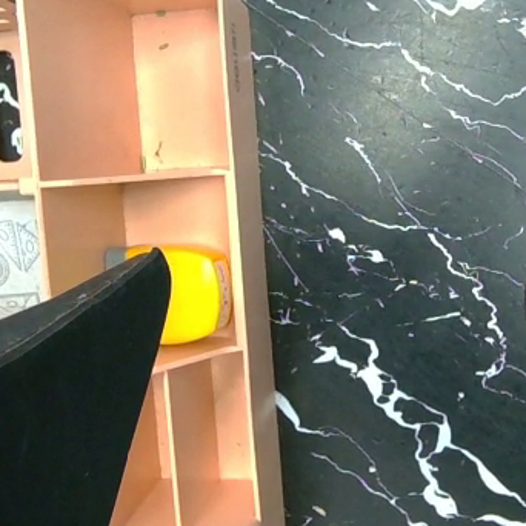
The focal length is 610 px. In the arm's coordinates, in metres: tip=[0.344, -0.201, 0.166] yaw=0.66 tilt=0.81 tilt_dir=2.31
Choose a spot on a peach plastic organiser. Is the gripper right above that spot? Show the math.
Peach plastic organiser: at (137, 97)
Going straight down, the gripper lands at: (376, 214)
Gap right in the picture ≈ -0.121 m
Gap up in the picture ≈ 0.058 m
Picture right, in the arm's axes = (cos(yaw), sin(yaw)) = (cos(0.66), sin(0.66)) = (0.790, 0.613)
Picture up, in the arm's axes = (-sin(yaw), cos(yaw)) = (-0.613, 0.790)
Move = gap right × picture right + gap up × picture up = -0.121 × (0.790, 0.613) + 0.058 × (-0.613, 0.790) = (-0.131, -0.028) m
New position = tip + move = (0.344, -0.201) + (-0.131, -0.028) = (0.213, -0.229) m
Distance to move = √((-0.131)² + (-0.028)²) = 0.134 m
Lined up (within 0.02 m)? 0.134 ≥ 0.02, so no
